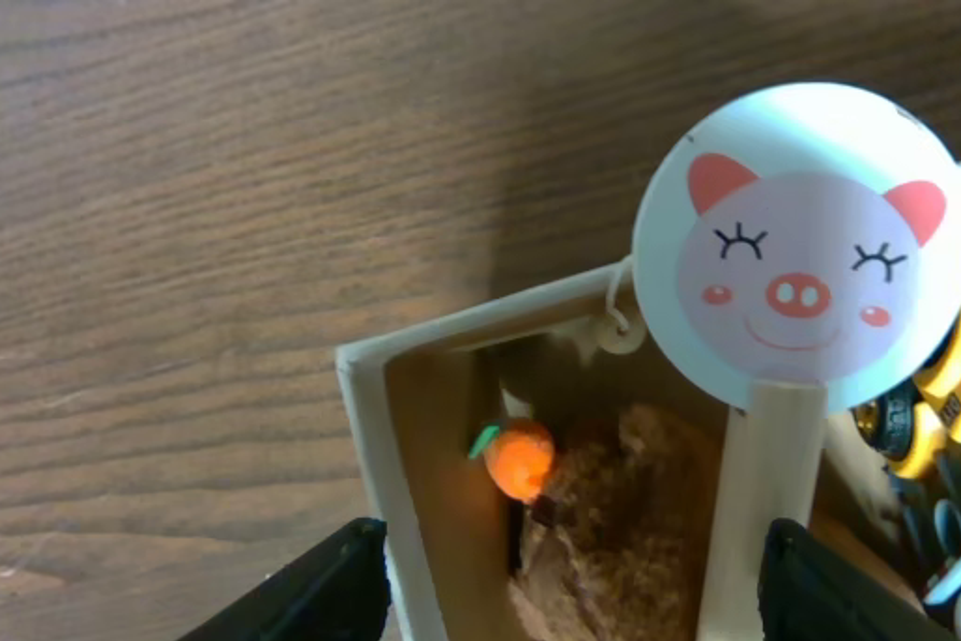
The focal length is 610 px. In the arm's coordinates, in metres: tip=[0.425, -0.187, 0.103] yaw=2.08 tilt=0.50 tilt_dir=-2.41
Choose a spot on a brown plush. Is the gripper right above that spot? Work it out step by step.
Brown plush: pixel (619, 522)
Spot straight below the gripper: (584, 487)
Gap right in the picture: about 0.009 m
Gap up in the picture: about -0.006 m
Picture right, in the arm's axes = (cos(yaw), sin(yaw)) = (cos(2.08), sin(2.08)) = (-0.487, 0.873)
Picture up, in the arm's axes = (-sin(yaw), cos(yaw)) = (-0.873, -0.487)
Move = gap right * picture right + gap up * picture up = 0.009 * (-0.487, 0.873) + (-0.006) * (-0.873, -0.487) = (0.001, 0.011) m
New position = tip + move = (0.425, -0.187) + (0.001, 0.011) = (0.426, -0.176) m
Distance to move = sqrt(0.001^2 + 0.011^2) = 0.011 m
Lined up (within 0.02 m)? 0.011 < 0.02, so yes
